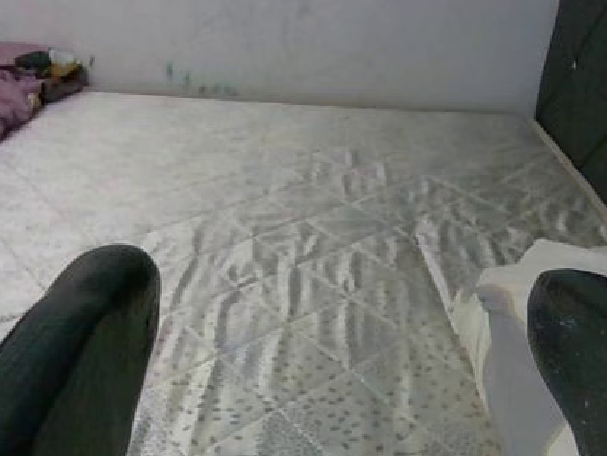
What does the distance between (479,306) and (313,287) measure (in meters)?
0.226

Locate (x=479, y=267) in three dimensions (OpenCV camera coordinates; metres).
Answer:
(0.245, 0.055, 0.817)

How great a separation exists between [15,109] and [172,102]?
0.325 m

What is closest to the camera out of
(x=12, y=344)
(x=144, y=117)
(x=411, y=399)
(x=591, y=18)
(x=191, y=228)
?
(x=12, y=344)

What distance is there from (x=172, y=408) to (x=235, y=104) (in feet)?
2.969

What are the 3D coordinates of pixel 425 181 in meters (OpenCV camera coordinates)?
(0.215, -0.082, 1.039)

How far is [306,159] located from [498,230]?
0.380 metres

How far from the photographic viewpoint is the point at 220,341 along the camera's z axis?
66.4 centimetres

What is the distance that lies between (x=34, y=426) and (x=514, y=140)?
125.3cm

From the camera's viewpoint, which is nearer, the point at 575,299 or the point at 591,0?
the point at 575,299

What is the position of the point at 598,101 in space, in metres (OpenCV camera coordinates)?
(0.513, -0.220, 1.021)

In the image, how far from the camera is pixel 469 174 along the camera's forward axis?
1.072 metres

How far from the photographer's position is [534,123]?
1289mm

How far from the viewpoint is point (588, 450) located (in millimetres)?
85

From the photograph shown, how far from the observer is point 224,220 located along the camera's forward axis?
0.901m

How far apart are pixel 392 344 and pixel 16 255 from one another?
51.4 centimetres

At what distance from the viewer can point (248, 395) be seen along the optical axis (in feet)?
1.956

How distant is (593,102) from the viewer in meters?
1.046

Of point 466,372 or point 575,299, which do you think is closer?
point 575,299

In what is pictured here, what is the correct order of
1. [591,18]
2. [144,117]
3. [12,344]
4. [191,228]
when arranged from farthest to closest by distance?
[144,117] → [591,18] → [191,228] → [12,344]

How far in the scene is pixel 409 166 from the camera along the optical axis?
109.1cm

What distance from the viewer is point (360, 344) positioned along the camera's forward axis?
26.49 inches

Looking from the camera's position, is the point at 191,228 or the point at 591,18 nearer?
the point at 191,228
